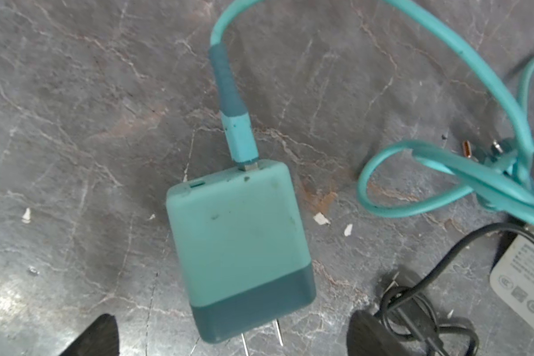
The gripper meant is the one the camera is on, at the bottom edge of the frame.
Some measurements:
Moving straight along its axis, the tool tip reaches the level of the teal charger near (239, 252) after 1 cm.
